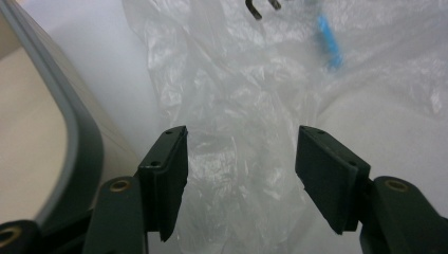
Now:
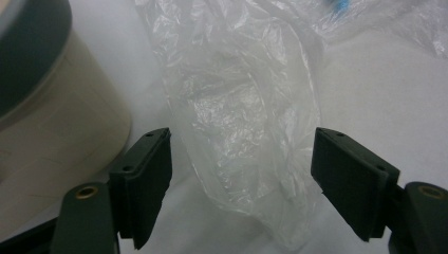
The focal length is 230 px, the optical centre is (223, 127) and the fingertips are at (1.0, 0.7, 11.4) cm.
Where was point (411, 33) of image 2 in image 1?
[407, 89]
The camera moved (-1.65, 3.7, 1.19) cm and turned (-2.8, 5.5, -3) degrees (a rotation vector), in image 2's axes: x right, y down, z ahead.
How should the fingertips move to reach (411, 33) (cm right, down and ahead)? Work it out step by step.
Same point in image 1: (407, 89)
Lens distortion: small
Without the rotation = (407, 89) rotated by (2.8, -5.5, 3) degrees = (376, 89)
Parallax in y = 89 - 33 = 56 px
Pixels from centre = 89 - 127 = -38 px
Depth = (focal length * move down - pixels from centre * move ahead) / parallax = (230 * 3.7 - (-38) * 1.19) / 56 = (851 - (-45.22)) / 56 = 896.22 / 56 = 16.0 cm
Right of the camera = (x - centre x) * depth / focal length = (411 - 223) * 16.0 / 230 = 13.1 cm
Down from the camera = (y - centre y) * depth / focal length = (33 - 127) * 16.0 / 230 = -6.5 cm
From the fingertips = (right, down, depth) - fingertips = (13.1, -6.5, 16.0) - (1.0, 0.7, 11.4) = (12.1, -7.2, 4.6) cm
Would the fingertips close on that exact spot? no
